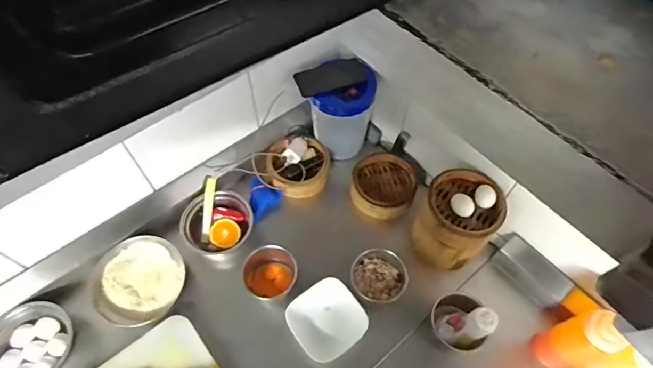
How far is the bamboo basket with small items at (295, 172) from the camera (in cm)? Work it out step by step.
Edge pixels: (264, 168), (329, 168)
True size ~ 17.1 cm
Size in pixels = 329 - 264 = 65 px
Focal length ~ 410 px
Distance from the camera = focal length * true size / size in pixels = 410 * 17.1 / 65 = 107.9 cm
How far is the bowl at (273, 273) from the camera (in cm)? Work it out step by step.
Edge pixels: (270, 244), (270, 301)
True size ~ 13.0 cm
Size in pixels = 301 - 244 = 57 px
Distance from the camera = focal length * true size / size in pixels = 410 * 13.0 / 57 = 93.5 cm
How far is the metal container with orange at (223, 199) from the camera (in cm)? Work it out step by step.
Edge pixels: (179, 223), (253, 223)
True size ~ 18.5 cm
Size in pixels = 253 - 179 = 74 px
Distance from the camera = focal length * true size / size in pixels = 410 * 18.5 / 74 = 102.5 cm
